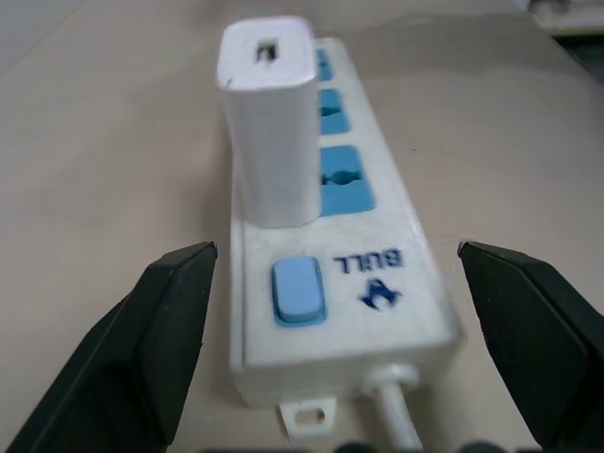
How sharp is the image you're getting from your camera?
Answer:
Somewhat blurry and soft.
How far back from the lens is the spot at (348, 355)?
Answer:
8.1 centimeters
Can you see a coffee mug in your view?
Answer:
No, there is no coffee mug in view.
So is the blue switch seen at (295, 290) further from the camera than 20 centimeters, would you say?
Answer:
No
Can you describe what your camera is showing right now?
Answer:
A white power strip with blue sockets and a blue button lies on a pale surface, with a white charger plugged into it and black gripper fingers on either side.
